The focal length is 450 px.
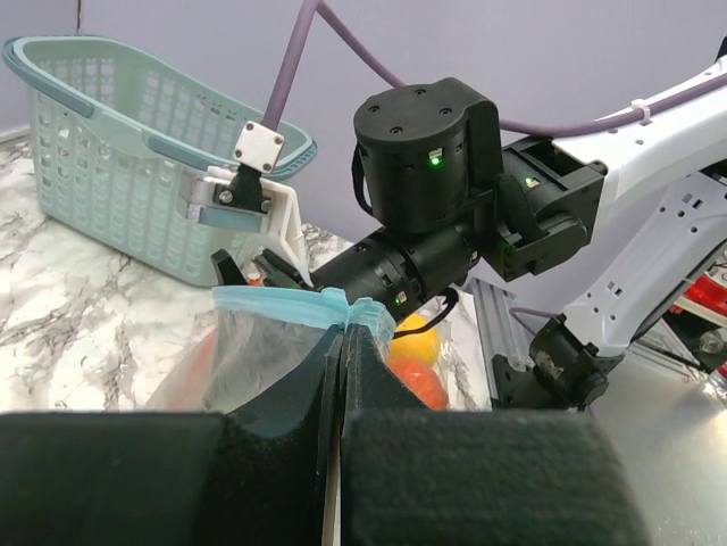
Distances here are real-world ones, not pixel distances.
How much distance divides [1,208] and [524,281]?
772 millimetres

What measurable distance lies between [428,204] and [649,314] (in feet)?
1.15

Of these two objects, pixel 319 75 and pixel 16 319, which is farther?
pixel 319 75

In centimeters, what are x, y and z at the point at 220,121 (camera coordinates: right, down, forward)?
(-19.1, -20.5, 57.6)

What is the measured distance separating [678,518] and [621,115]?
1.669 ft

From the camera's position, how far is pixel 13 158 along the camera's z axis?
0.56m

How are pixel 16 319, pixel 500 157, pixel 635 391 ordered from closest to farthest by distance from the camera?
pixel 500 157 < pixel 16 319 < pixel 635 391

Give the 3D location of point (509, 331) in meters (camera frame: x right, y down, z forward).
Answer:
(0.234, 0.086, 0.733)

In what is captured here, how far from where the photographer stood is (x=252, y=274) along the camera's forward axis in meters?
0.57

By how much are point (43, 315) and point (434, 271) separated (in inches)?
14.37

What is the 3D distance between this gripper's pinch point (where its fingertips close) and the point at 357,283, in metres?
0.10

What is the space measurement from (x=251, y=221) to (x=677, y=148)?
0.28 metres

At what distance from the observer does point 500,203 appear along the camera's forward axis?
25.6 centimetres

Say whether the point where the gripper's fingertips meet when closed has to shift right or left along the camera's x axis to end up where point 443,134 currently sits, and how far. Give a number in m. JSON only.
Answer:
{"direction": "right", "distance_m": 0.043}

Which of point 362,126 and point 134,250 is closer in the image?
point 362,126

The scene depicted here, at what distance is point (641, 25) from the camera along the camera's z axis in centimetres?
58.6

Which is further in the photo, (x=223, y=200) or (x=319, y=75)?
(x=319, y=75)

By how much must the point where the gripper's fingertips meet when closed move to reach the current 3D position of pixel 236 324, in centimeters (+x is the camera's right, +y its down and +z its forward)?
(-4.6, 0.0, 3.3)

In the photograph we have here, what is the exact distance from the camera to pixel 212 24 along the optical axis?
651mm

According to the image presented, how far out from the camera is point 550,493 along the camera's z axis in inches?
1.16

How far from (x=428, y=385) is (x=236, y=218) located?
28.7 centimetres

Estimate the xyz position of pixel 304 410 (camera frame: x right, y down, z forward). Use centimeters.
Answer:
(-1.1, 2.2, 7.5)

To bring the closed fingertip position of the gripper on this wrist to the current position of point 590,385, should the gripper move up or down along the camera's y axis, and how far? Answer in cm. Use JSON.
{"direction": "down", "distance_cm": 9.6}

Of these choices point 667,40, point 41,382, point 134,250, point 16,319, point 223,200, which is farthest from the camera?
point 667,40

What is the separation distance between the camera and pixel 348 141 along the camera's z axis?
0.72 m

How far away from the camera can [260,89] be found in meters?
0.69

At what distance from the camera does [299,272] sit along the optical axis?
0.23 m
